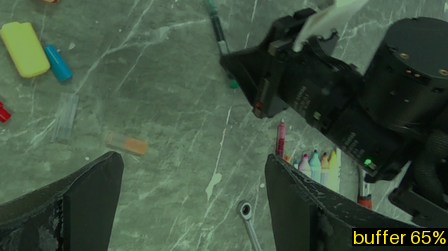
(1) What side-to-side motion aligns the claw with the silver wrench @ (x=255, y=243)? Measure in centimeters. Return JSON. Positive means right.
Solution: {"right_cm": 6.9}
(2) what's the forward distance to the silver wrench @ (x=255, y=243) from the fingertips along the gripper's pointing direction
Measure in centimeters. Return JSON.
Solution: {"value_cm": 6.3}
